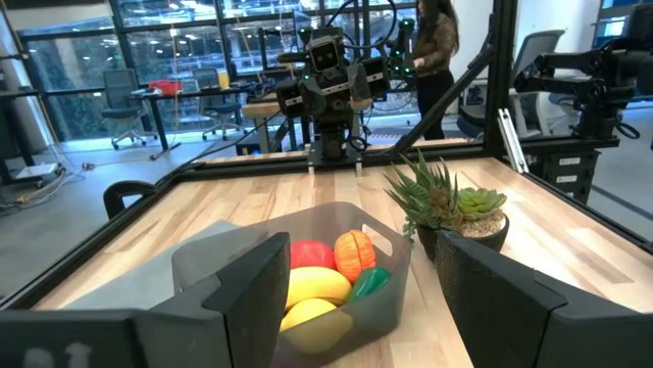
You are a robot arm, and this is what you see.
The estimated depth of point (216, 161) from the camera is 0.87 m.
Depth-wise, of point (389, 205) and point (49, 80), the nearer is point (389, 205).
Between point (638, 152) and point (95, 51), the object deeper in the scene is point (95, 51).
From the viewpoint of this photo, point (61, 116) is 4.41 m away.
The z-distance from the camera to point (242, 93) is 4.21 m.
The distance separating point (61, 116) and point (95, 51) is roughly 1.03 m.
